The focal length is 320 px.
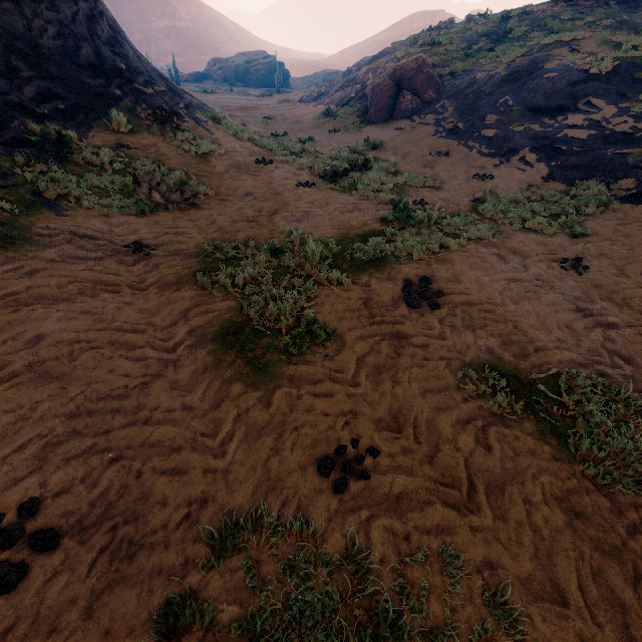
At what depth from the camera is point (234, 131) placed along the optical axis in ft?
37.3

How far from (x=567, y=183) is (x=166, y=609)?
12.0m

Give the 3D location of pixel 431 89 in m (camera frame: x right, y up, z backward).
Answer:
(5.56, 11.59, -16.09)

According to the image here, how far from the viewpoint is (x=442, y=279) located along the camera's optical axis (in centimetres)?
514

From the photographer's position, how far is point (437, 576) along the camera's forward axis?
2.02m

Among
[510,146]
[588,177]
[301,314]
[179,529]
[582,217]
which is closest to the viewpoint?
[179,529]

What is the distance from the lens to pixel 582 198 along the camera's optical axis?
27.0 feet

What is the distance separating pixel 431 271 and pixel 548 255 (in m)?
2.59

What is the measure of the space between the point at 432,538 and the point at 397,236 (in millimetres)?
5188

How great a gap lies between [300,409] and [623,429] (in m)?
3.02

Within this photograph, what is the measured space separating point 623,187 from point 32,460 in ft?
39.8

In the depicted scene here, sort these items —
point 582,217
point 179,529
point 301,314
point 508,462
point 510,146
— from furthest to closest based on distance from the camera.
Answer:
1. point 510,146
2. point 582,217
3. point 301,314
4. point 508,462
5. point 179,529

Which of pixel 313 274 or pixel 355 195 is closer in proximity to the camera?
pixel 313 274

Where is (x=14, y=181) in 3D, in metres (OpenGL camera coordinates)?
(-5.29, 2.42, -5.54)

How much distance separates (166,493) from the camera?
2312 millimetres

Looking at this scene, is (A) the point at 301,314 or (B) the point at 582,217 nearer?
(A) the point at 301,314

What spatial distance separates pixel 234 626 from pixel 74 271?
4499mm

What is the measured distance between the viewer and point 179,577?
196 centimetres

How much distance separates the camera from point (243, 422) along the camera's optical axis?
284 centimetres

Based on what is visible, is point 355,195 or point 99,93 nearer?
point 355,195

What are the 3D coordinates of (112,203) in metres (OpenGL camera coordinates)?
(-3.96, 2.24, -6.11)

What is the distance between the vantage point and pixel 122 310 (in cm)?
392

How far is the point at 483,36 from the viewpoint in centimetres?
2006
